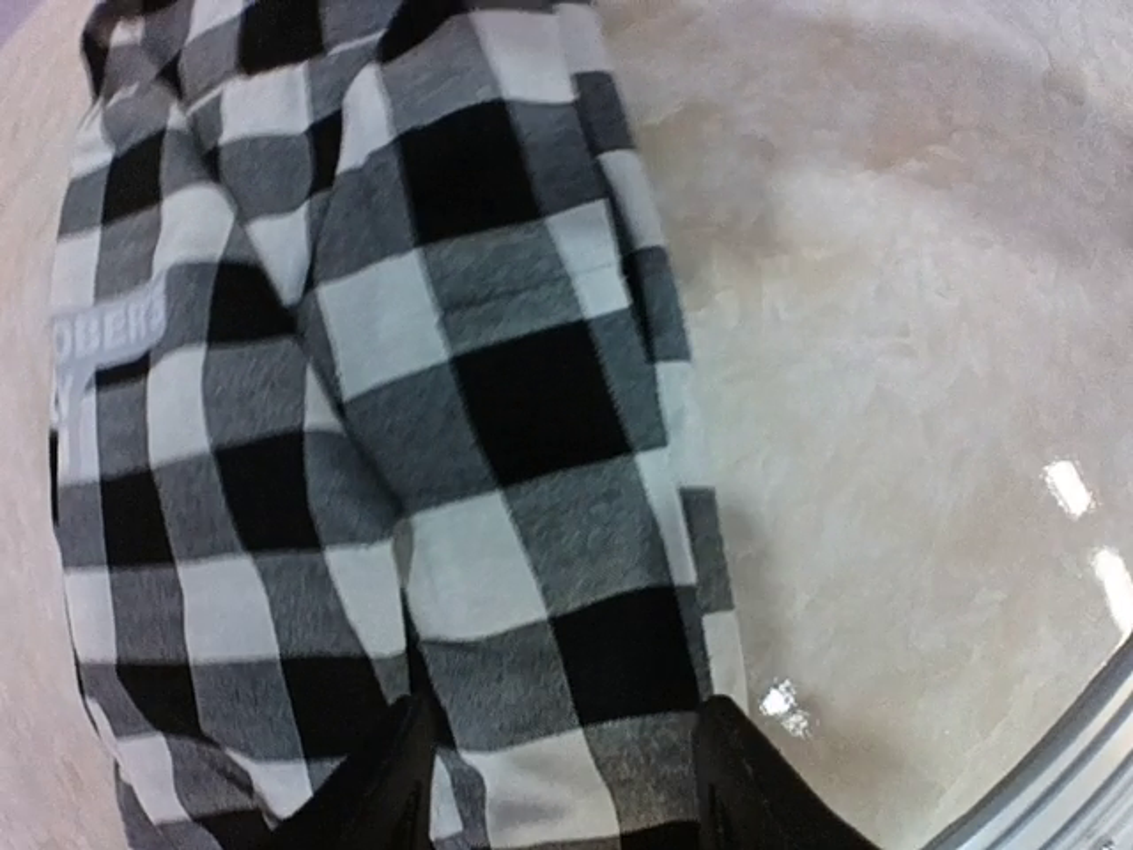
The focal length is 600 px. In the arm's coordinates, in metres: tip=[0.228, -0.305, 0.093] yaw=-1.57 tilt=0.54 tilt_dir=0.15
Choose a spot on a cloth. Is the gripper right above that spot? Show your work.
Cloth: pixel (379, 459)
Where the gripper would land: (587, 626)
Gap right in the picture ≈ -0.060 m
Gap up in the picture ≈ 0.048 m
Picture right, in the arm's axes = (cos(yaw), sin(yaw)) = (cos(-1.57), sin(-1.57)) = (0.001, -1.000)
Picture up, in the arm's axes = (-sin(yaw), cos(yaw)) = (1.000, 0.001)
Move = gap right * picture right + gap up * picture up = -0.060 * (0.001, -1.000) + 0.048 * (1.000, 0.001) = (0.048, 0.060) m
Target = tip + move = (0.228, -0.305) + (0.048, 0.060) = (0.276, -0.245) m
Length of the move = sqrt(0.048^2 + 0.060^2) = 0.077 m
Lined up (within 0.02 m)? 0.077 >= 0.02, so no
